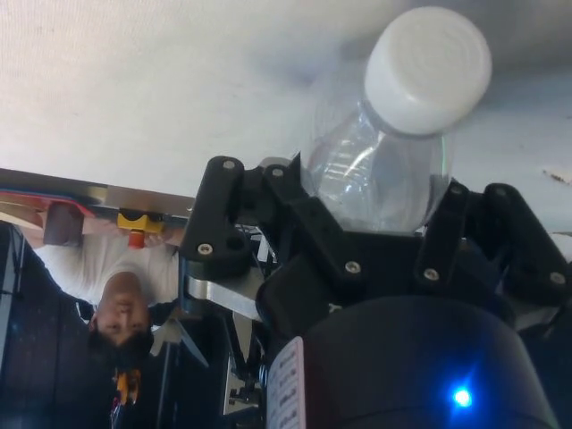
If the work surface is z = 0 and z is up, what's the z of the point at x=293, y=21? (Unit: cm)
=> 0.0 centimetres.
